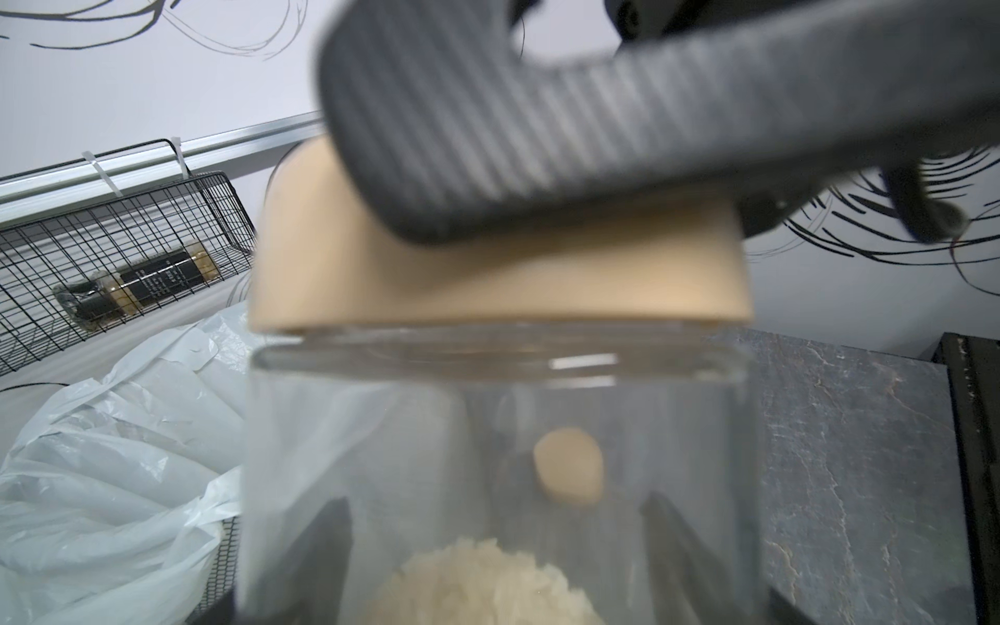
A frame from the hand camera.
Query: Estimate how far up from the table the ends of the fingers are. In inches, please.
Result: 12 inches.
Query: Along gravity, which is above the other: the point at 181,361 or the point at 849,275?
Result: The point at 181,361.
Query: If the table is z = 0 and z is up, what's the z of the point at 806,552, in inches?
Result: 0 inches.
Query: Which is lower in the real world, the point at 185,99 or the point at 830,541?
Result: The point at 830,541.
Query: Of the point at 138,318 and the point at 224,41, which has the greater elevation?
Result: The point at 224,41.
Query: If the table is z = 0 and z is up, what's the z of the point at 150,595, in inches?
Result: 11 inches.
